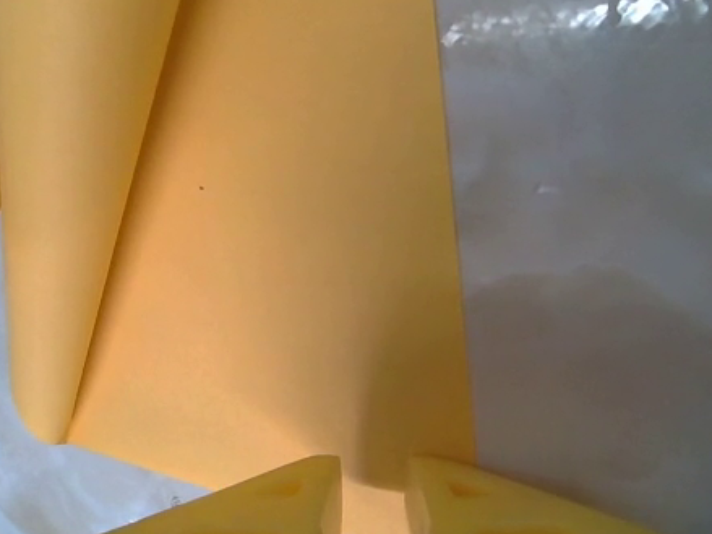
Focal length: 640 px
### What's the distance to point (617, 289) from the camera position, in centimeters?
~6.6 cm

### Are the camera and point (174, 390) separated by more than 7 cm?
Yes

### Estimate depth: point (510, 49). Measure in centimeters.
~6.2 cm

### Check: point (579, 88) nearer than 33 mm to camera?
No

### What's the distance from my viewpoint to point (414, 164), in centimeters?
~7.2 cm

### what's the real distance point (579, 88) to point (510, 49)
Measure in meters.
~0.008 m

